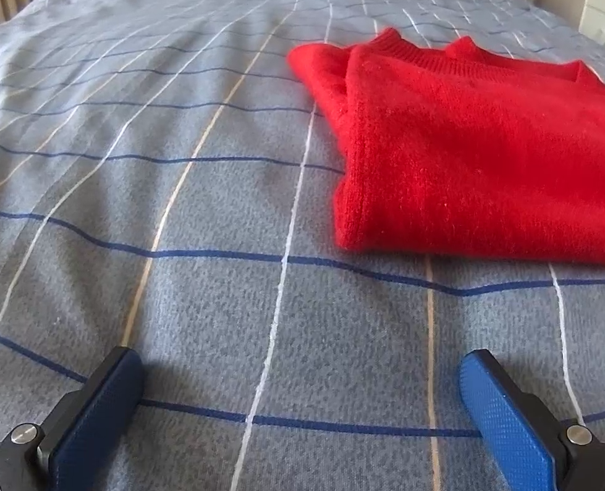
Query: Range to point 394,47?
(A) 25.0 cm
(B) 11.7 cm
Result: (A) 25.0 cm
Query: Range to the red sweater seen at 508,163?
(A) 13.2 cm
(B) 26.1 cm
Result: (A) 13.2 cm
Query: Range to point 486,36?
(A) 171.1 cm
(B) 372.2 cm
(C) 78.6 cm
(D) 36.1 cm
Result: (D) 36.1 cm
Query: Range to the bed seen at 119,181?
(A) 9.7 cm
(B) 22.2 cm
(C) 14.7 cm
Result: (C) 14.7 cm
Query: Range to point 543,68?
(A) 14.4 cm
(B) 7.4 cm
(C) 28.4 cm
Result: (C) 28.4 cm
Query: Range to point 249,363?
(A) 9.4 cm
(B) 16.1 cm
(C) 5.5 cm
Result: (A) 9.4 cm
